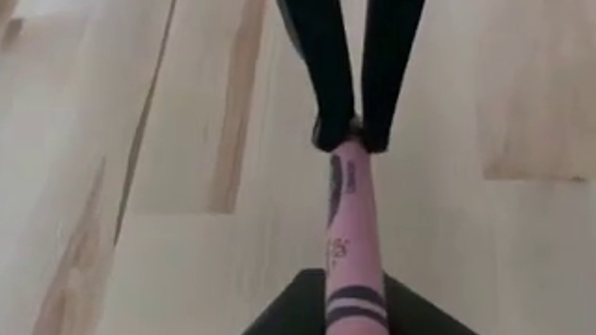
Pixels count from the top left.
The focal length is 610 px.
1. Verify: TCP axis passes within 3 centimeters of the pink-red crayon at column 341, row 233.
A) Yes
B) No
A
